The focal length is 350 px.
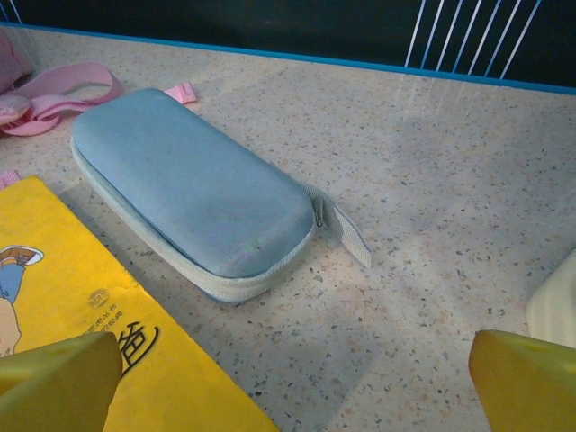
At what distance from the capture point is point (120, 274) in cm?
17.4

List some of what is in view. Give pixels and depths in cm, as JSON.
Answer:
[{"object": "pencil case", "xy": [189, 189], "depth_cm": 18.9}]

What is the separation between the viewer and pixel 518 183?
10.39 inches

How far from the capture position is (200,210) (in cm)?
18.1

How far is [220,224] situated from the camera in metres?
0.177

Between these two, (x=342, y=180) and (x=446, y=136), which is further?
(x=446, y=136)

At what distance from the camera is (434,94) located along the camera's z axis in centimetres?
35.5

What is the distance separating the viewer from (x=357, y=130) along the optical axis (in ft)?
0.996

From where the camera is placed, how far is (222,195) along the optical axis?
0.187 m

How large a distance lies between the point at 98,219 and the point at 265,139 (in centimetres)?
13.8

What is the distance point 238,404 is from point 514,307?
155 millimetres

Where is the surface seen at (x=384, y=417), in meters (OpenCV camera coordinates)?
(0.042, 0.086, 0.152)

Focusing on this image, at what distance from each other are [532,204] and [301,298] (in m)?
0.184

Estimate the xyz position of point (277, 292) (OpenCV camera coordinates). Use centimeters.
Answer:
(-0.6, 3.9, 19.2)

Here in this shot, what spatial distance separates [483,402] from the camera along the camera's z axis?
0.290 feet

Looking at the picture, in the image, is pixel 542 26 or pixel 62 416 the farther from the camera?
pixel 542 26

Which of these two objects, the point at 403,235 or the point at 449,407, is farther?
the point at 403,235

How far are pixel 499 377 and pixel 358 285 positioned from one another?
0.116 meters
